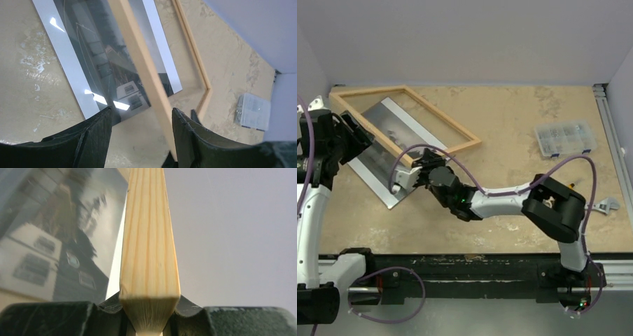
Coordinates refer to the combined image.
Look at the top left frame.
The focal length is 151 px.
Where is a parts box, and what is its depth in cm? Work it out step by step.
Location: (253, 112)
Opposite edges: (250, 127), (256, 95)
Span in pixels = √((256 - 250)² + (127 - 95)²) = 33 px
Physical span ≈ 14.0 cm
Depth = focal length × physical span / span in pixels = 151 × 14.0 / 33 = 64.1 cm
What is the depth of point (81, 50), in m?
0.35
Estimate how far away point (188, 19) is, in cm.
51.6
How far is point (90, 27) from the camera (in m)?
0.36
